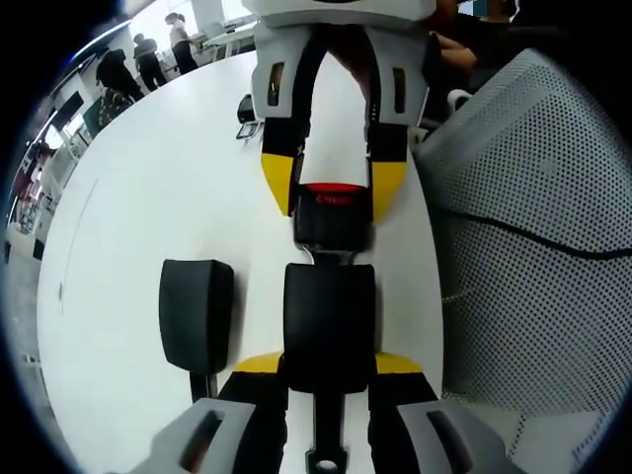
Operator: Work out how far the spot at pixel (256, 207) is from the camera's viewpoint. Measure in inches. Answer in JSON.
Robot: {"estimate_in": 6.1}
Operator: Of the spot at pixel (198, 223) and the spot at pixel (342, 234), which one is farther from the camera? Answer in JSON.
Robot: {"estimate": "spot at pixel (198, 223)"}
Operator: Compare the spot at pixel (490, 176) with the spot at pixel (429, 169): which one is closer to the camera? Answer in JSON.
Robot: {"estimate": "spot at pixel (490, 176)"}
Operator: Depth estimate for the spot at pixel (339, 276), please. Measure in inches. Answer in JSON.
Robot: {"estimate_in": 4.2}
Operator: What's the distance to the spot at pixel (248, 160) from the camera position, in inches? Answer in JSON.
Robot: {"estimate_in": 6.8}
